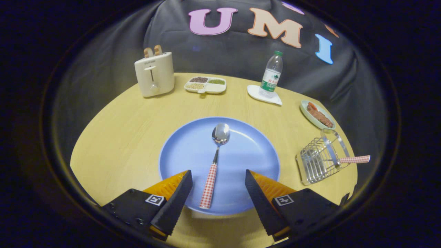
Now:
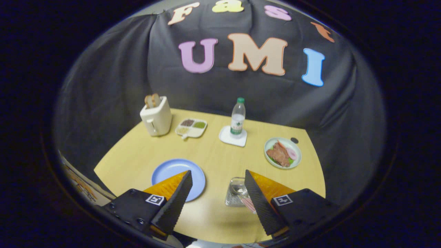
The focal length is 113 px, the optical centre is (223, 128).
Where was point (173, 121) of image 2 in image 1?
[176, 81]
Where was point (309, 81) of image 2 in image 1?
[321, 57]
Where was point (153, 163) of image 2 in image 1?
[151, 132]
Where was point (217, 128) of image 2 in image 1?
[241, 86]
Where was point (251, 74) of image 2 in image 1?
[269, 42]
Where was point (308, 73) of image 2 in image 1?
[320, 51]
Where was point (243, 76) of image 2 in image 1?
[260, 43]
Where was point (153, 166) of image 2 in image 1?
[152, 138]
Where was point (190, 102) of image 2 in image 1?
[195, 66]
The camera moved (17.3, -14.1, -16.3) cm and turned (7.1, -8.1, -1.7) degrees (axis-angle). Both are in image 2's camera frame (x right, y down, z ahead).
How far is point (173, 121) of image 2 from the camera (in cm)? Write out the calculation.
Same point in image 1: (176, 81)
Lens distortion: too large to triangulate
Depth ≈ 66.8 cm
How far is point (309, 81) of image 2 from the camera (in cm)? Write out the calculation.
Same point in image 1: (321, 57)
Lens distortion: too large to triangulate
Depth ≈ 46.0 cm
